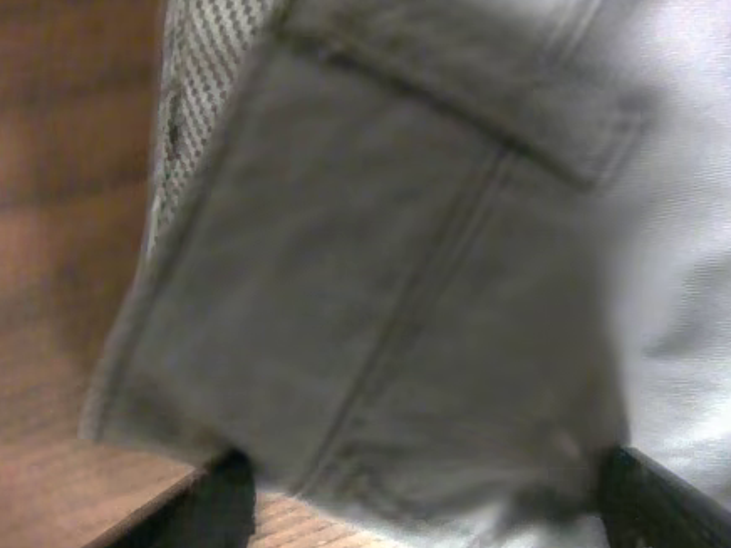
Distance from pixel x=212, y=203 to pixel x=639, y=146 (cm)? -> 7.8
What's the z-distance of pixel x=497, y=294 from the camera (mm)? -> 103
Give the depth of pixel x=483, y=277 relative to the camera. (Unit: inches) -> 4.0
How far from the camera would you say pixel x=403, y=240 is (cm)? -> 10.0
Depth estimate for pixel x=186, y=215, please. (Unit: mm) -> 99
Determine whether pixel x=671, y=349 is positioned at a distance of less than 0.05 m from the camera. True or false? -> false
